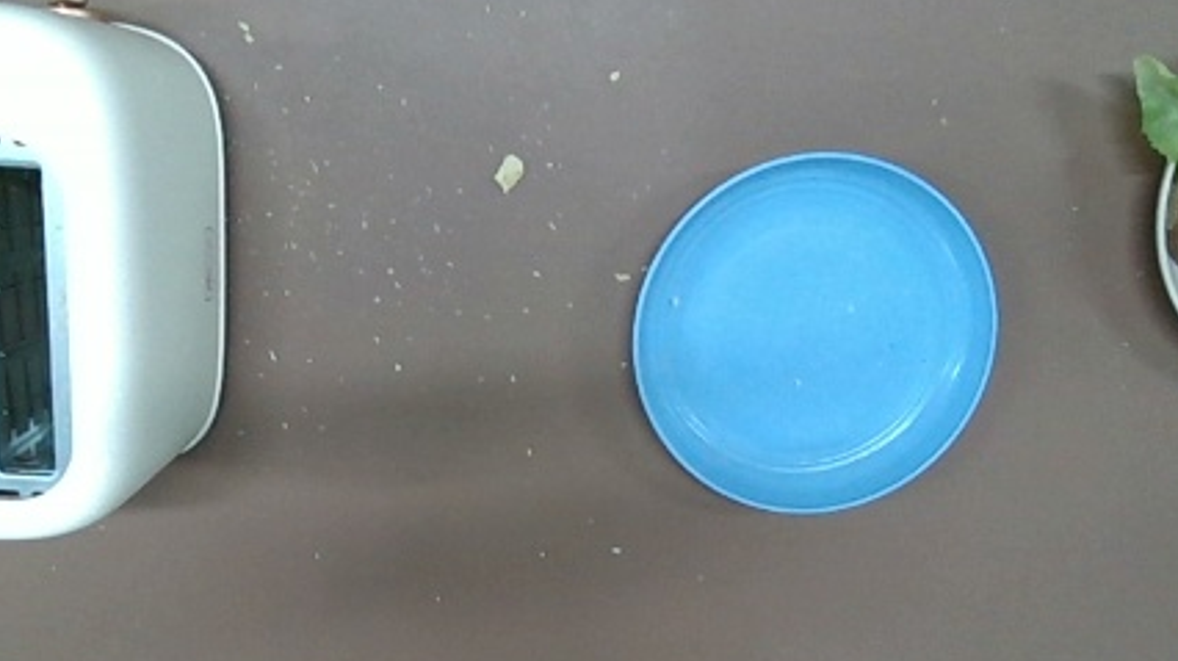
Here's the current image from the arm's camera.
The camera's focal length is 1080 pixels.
Question: Checking: how far is the blue plate at (817, 316) from the toaster at (4, 286)?
Answer: 40.9 centimetres

Question: The blue plate: how wide?
Answer: 19.9 centimetres

Question: Which of the blue plate or the toaster is the shorter distance from the camera?
Answer: The toaster

